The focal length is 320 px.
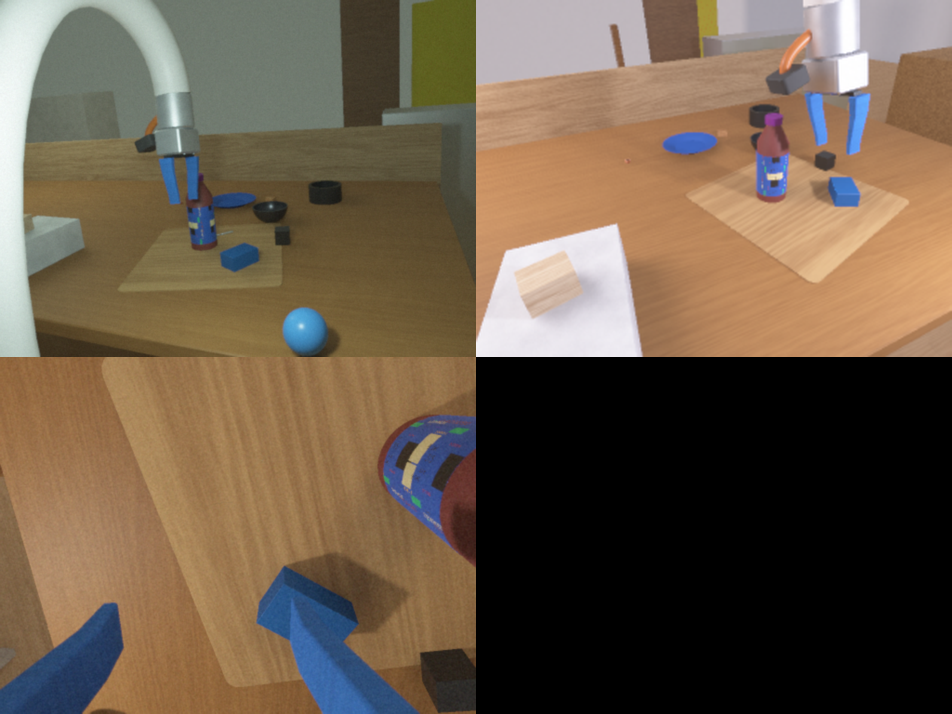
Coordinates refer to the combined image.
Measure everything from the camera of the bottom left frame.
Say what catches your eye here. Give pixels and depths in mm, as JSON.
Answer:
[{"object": "block", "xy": [318, 597], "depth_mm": 240}]

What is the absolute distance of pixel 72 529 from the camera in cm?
27.5

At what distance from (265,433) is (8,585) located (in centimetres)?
133.8

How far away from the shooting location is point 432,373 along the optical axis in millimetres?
197

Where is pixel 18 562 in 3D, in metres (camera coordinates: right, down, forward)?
(-0.784, 0.098, 1.158)

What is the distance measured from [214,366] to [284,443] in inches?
2.66

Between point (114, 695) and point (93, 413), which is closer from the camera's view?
point (93, 413)

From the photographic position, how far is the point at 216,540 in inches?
10.16

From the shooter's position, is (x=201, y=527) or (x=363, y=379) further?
(x=201, y=527)

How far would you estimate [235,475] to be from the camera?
23.7 centimetres

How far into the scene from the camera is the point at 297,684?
0.30 meters

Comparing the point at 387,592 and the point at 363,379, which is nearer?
the point at 363,379

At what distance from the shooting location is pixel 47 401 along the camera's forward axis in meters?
0.24

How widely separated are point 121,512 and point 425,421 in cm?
22.1

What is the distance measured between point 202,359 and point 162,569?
16.4 centimetres

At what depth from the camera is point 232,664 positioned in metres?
0.30

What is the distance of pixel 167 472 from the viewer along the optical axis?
0.24 m

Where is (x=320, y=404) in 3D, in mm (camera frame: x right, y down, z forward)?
(54, -85, 212)
